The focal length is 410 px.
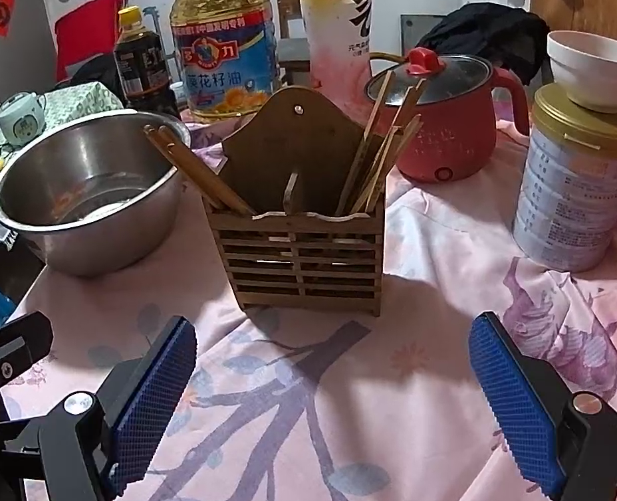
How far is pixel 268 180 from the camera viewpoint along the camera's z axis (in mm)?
354

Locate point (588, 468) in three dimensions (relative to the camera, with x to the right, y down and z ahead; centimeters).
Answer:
(5.7, 4.8, 6.2)

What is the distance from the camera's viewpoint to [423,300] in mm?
387

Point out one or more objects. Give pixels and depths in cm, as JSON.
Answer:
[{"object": "wooden slatted utensil holder", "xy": [309, 246], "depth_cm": 33.2}, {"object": "white bowl", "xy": [597, 67], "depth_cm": 25.2}, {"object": "tin", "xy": [574, 177], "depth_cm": 31.8}, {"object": "red pot", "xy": [449, 121], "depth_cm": 43.2}, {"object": "pink floral tablecloth", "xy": [332, 450], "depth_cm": 29.1}, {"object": "steel bowl", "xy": [90, 192], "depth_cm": 54.9}]

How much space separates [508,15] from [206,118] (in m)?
0.826

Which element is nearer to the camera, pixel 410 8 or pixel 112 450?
pixel 112 450

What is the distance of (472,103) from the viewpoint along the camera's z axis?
42.5 cm

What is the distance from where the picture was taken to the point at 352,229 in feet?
1.030

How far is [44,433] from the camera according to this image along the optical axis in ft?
0.250

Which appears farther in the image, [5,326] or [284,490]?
[284,490]

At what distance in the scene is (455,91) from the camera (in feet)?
1.375

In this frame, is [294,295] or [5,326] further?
[294,295]

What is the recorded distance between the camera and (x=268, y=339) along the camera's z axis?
1.228ft

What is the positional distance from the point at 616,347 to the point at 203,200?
1.295 ft

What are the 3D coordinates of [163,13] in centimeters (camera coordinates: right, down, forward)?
(-103.6, -161.0, 236.9)

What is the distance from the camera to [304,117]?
32.0cm

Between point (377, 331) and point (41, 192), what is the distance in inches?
19.15

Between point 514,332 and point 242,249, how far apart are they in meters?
0.260
